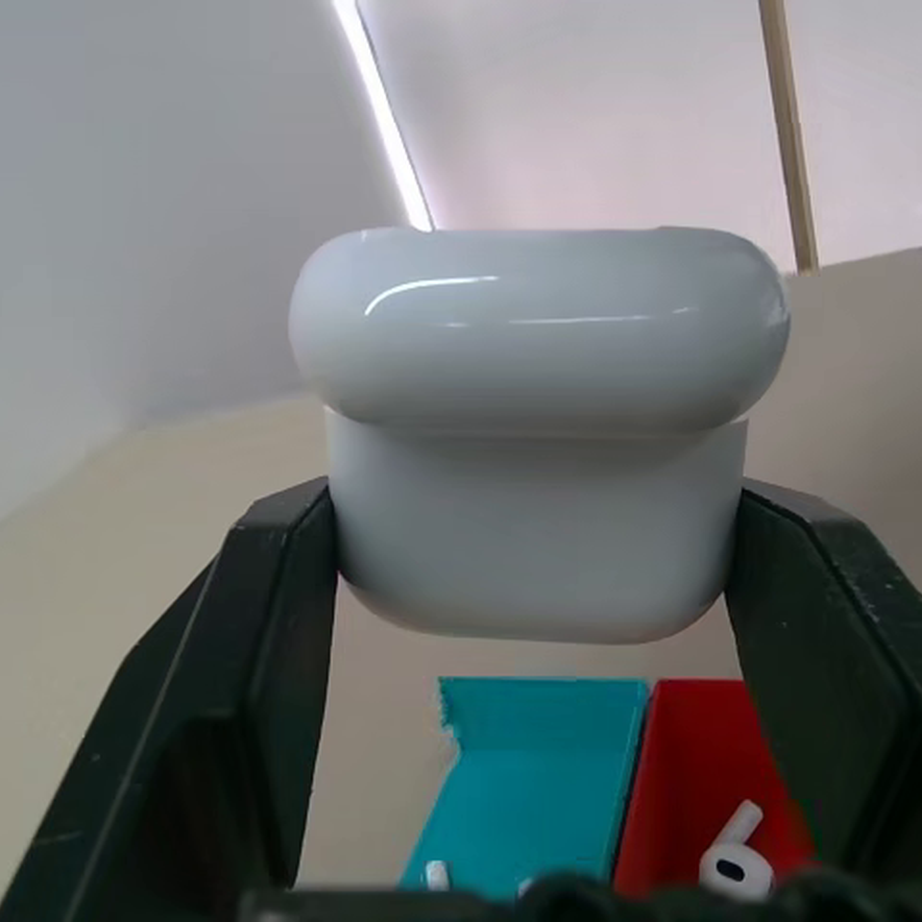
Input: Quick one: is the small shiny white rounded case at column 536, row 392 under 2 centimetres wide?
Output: no
